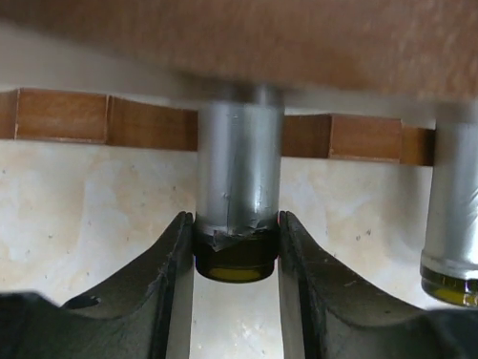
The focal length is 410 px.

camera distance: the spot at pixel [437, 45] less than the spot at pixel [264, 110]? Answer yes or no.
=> Yes
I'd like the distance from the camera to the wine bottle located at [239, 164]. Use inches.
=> 4.7 inches
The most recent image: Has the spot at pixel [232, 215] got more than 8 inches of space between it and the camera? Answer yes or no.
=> No
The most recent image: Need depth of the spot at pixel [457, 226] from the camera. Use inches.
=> 5.8 inches
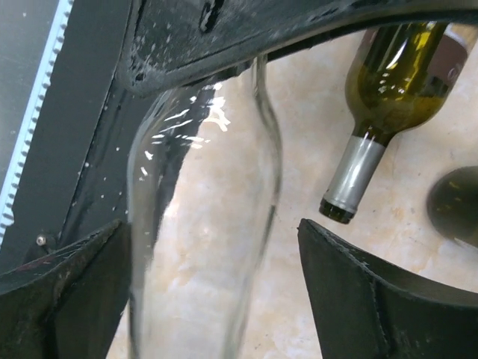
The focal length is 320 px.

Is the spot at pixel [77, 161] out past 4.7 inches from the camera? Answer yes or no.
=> Yes
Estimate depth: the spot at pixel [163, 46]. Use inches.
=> 3.6 inches
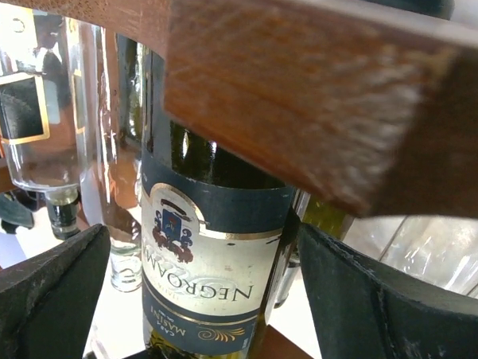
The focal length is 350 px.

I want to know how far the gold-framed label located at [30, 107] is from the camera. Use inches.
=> 9.0 inches
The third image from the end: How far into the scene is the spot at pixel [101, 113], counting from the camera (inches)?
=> 4.9 inches
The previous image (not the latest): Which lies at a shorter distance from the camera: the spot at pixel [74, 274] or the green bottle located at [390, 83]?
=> The spot at pixel [74, 274]
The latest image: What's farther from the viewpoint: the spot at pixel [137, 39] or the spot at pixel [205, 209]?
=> The spot at pixel [205, 209]
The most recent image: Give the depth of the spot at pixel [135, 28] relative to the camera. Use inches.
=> 2.7 inches
